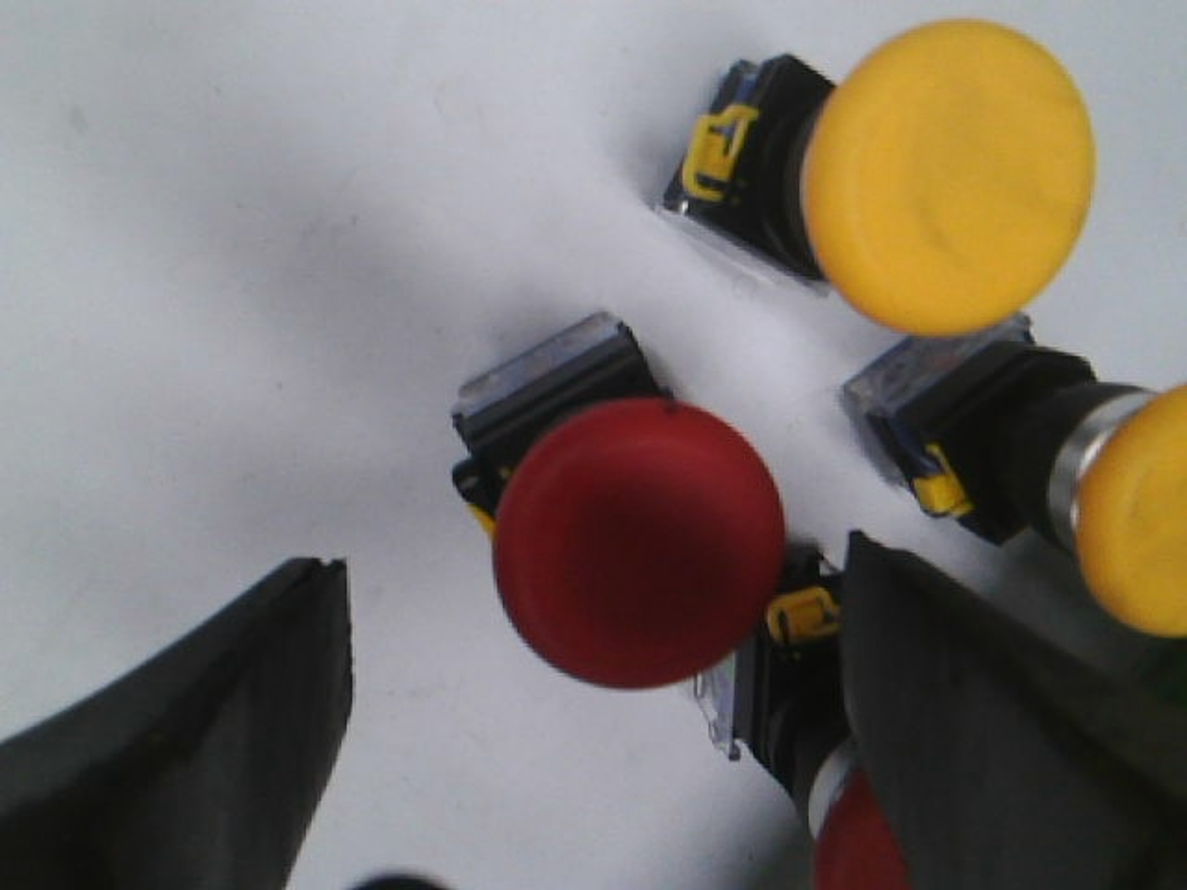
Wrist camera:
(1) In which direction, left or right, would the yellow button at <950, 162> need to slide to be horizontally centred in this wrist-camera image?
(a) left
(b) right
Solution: (a) left
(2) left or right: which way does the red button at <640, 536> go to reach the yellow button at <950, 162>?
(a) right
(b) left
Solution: (a) right
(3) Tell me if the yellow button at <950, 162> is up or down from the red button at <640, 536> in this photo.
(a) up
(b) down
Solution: (a) up
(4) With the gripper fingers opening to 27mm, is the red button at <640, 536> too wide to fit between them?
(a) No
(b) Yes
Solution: (b) Yes
